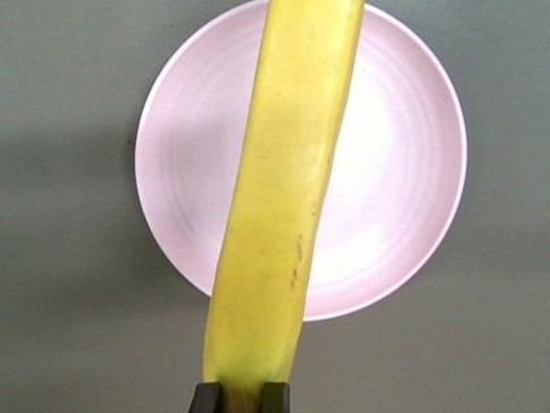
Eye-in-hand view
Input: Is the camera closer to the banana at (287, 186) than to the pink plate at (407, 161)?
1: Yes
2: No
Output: 1
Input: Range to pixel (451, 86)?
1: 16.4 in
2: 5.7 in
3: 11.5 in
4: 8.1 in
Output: 3
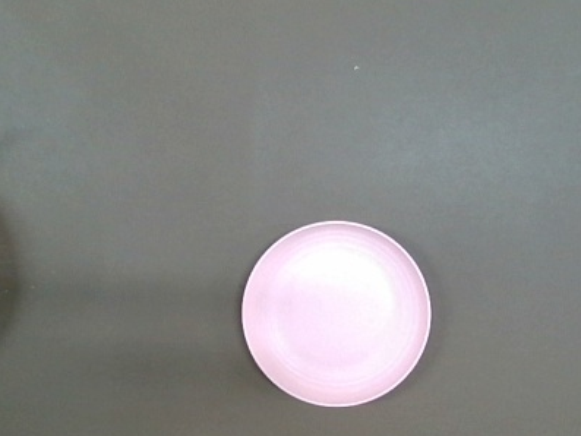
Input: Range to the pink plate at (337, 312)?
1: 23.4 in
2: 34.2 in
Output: 1
